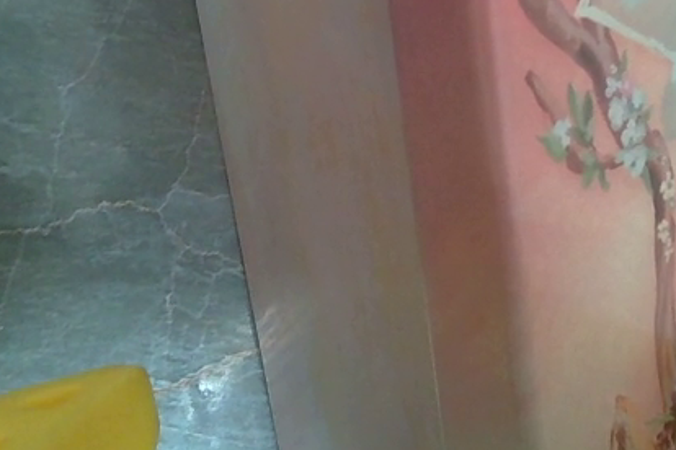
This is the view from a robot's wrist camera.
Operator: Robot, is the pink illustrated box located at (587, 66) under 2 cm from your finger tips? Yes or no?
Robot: no
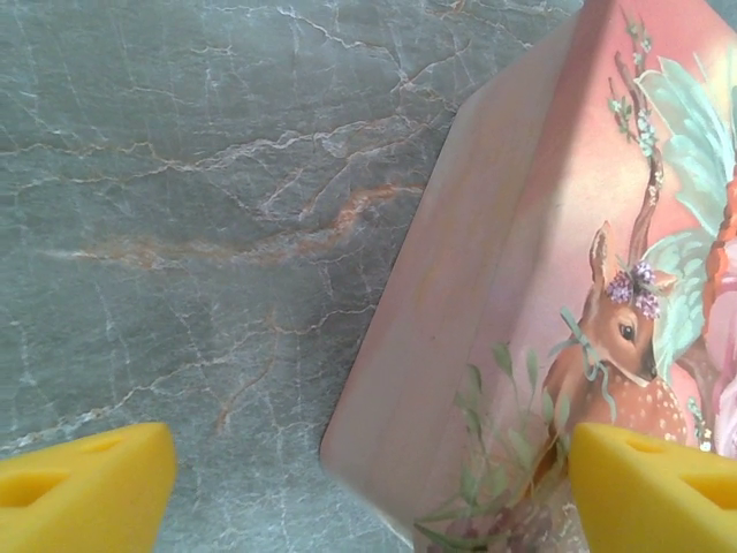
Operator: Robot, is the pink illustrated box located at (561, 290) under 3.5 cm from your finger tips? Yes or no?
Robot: no
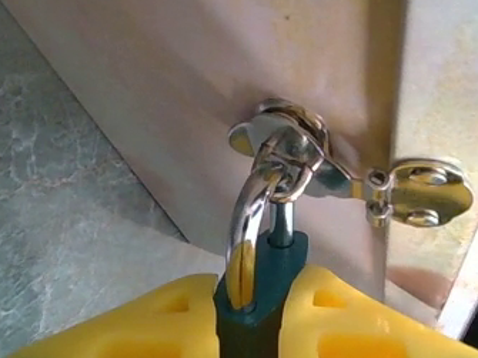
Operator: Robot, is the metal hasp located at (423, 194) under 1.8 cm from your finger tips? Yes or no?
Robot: no
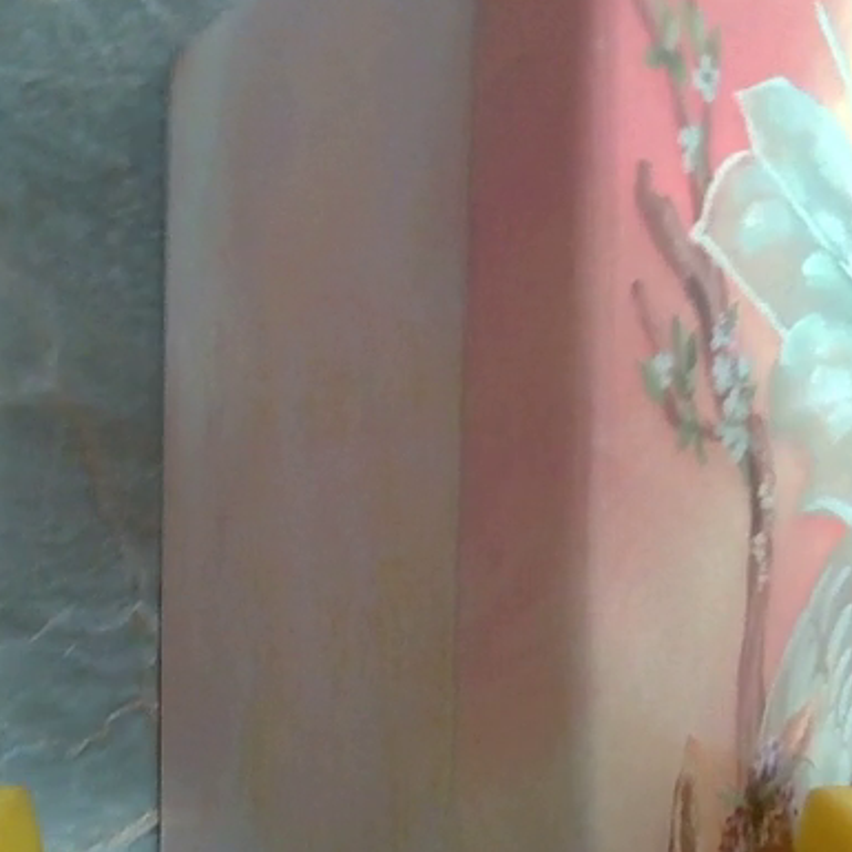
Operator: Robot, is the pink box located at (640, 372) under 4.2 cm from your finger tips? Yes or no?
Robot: no
